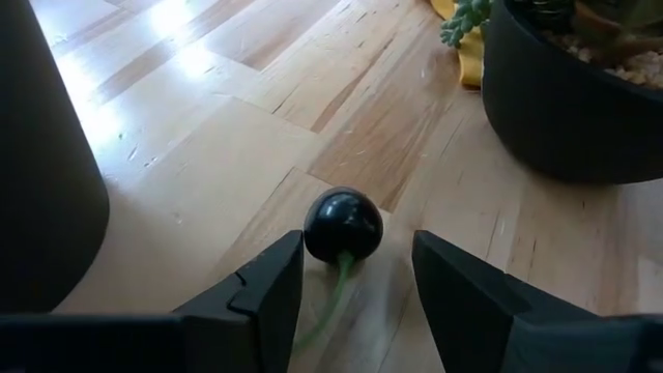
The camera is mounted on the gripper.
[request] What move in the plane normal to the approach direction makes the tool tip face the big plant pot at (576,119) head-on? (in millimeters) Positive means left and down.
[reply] [-71, -39]
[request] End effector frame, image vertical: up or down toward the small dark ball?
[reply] up
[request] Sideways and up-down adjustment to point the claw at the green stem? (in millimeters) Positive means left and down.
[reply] [6, 4]
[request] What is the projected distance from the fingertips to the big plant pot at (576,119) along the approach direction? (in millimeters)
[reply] 16
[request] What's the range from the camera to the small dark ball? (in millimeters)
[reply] 106
